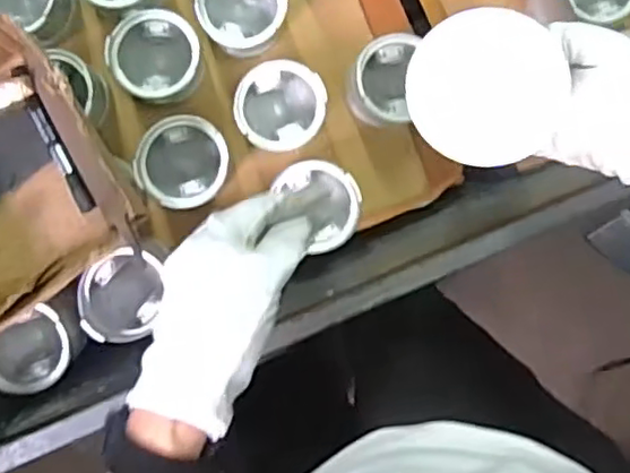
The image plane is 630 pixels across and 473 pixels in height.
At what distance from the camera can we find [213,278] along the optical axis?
38.0cm

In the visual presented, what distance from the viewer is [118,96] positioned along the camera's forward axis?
694 millimetres

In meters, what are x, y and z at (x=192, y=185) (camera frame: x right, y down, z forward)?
(-0.116, -0.051, 0.645)

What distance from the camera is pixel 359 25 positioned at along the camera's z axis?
0.709 metres

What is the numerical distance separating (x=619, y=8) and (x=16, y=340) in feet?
2.151

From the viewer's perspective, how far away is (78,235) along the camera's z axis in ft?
1.982

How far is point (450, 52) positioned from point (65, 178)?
37.4 centimetres

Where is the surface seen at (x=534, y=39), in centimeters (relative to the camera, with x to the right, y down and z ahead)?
(11.7, -10.6, 36.2)

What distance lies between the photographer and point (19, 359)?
0.667 metres

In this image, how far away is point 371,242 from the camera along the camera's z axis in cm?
73.3

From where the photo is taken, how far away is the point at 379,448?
44.9 cm

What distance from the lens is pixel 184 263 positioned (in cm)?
39.0

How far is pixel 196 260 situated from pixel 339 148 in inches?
14.54

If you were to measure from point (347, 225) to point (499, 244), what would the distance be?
14.5 centimetres

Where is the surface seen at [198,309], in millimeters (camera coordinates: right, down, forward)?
(-63, 37, 377)

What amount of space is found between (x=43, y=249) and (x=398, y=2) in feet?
1.415

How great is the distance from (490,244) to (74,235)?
13.95 inches

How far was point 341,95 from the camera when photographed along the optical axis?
717 millimetres
